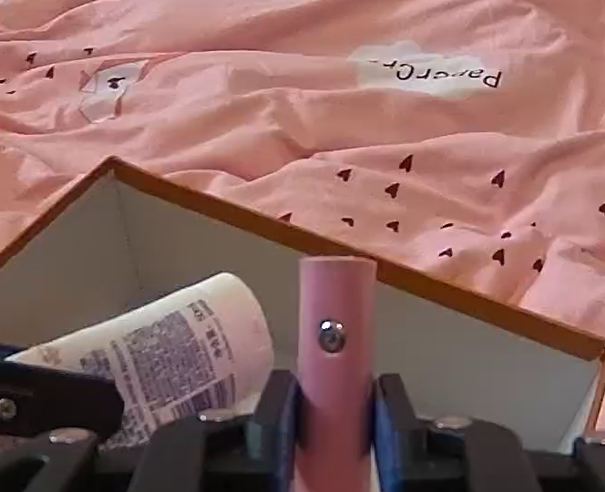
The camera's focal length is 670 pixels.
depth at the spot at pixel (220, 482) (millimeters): 88
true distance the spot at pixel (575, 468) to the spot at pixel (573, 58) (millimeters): 662
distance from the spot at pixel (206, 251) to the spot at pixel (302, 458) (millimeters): 281
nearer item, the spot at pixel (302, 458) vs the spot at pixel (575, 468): spot at pixel (575, 468)
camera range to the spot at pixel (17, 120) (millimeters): 577
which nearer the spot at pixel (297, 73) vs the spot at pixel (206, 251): spot at pixel (206, 251)
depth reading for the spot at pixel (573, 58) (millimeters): 655
